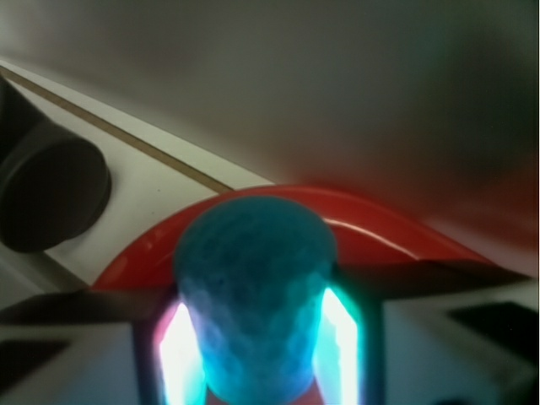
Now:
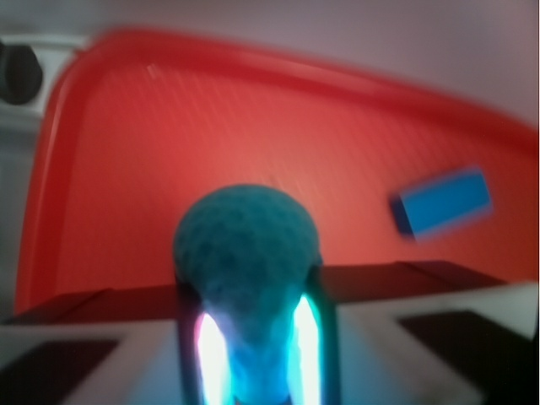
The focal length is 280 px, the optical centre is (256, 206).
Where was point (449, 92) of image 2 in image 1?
out of view
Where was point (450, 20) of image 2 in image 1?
out of view
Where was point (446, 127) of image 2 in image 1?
out of view
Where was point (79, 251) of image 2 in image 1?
out of view
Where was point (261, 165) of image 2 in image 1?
out of view
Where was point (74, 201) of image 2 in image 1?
out of view
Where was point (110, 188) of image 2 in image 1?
out of view
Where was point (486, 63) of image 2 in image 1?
out of view
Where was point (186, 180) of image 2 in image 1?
out of view
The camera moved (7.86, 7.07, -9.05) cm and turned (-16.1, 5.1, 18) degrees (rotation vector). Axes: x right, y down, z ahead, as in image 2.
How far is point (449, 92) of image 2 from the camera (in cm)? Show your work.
In image 1: out of view, so can't triangulate
Depth by eye ≈ 17.5 cm
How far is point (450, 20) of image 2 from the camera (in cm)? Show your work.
In image 1: out of view, so can't triangulate
Depth by eye ≈ 17.7 cm
